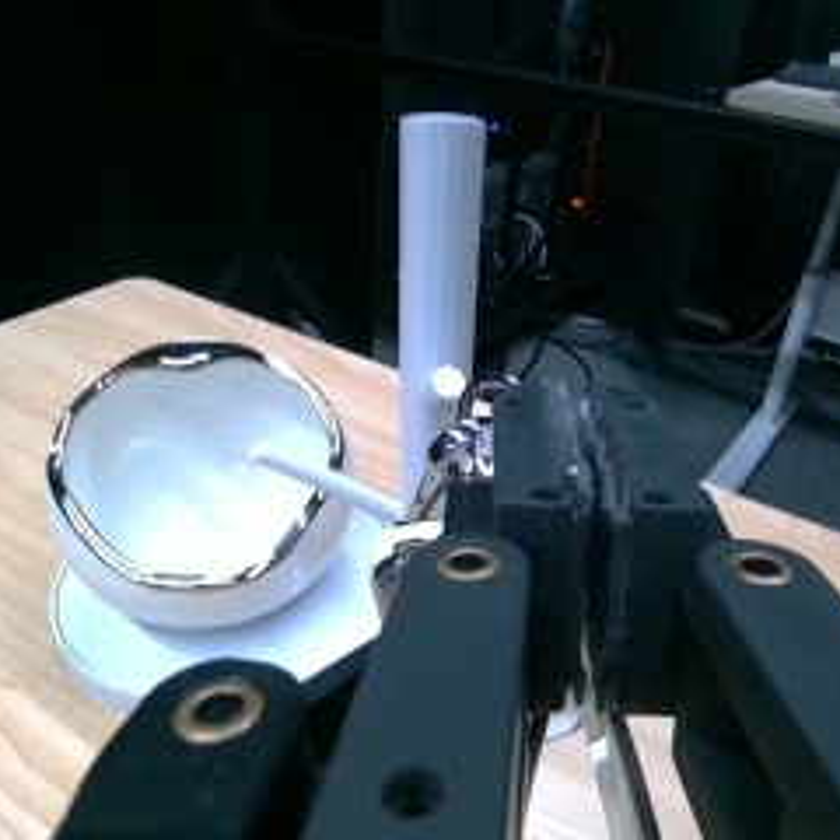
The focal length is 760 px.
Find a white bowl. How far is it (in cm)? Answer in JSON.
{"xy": [194, 533], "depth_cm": 38.6}
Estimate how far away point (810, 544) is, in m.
0.450
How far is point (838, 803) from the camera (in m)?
0.049
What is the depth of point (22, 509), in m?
0.435
